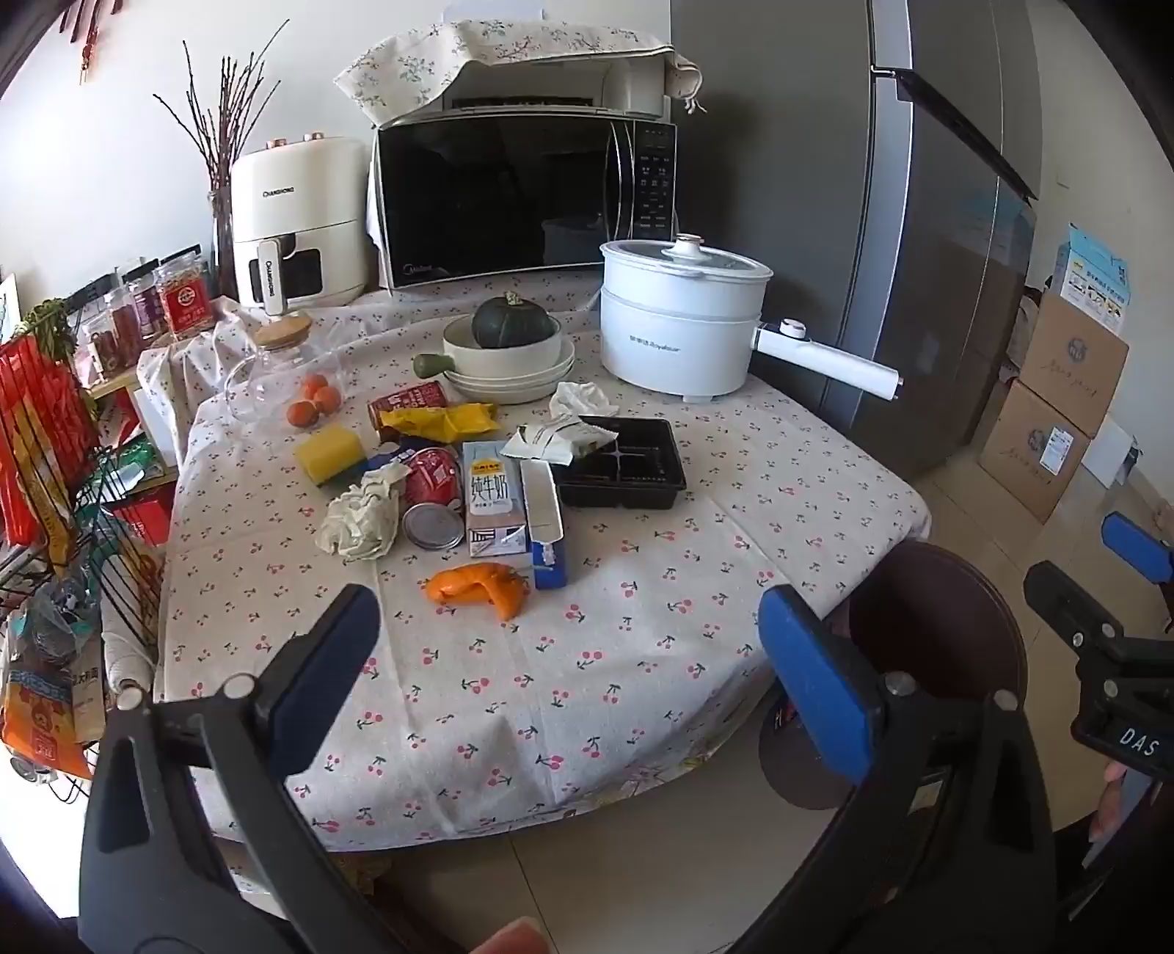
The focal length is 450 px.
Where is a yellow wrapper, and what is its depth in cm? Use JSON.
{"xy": [446, 425], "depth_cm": 43.8}
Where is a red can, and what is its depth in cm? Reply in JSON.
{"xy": [434, 481], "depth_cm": 37.5}
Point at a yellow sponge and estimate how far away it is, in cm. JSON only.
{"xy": [328, 452], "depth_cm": 38.8}
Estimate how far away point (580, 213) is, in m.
0.603
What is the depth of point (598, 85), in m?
0.532
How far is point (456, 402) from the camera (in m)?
0.550
